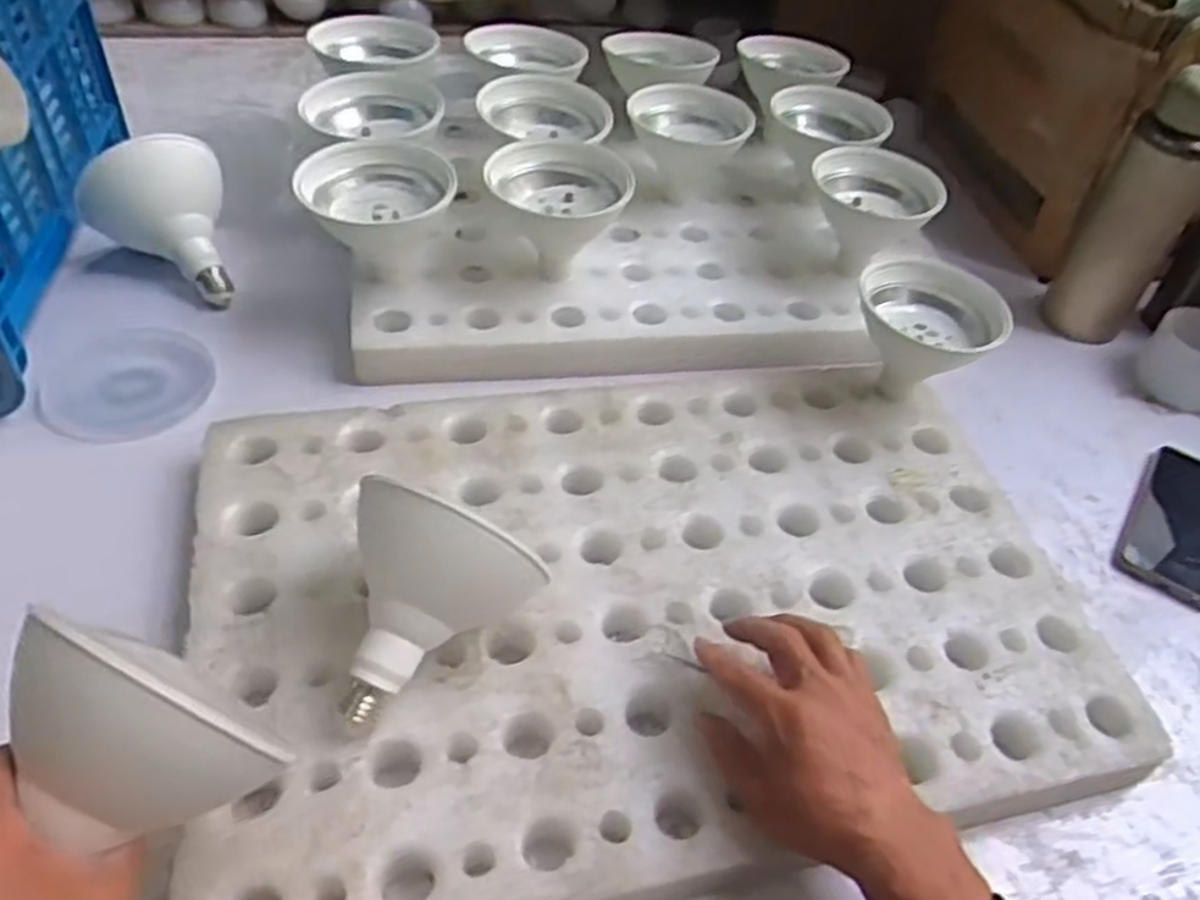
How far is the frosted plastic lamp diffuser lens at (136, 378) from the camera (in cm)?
68.1
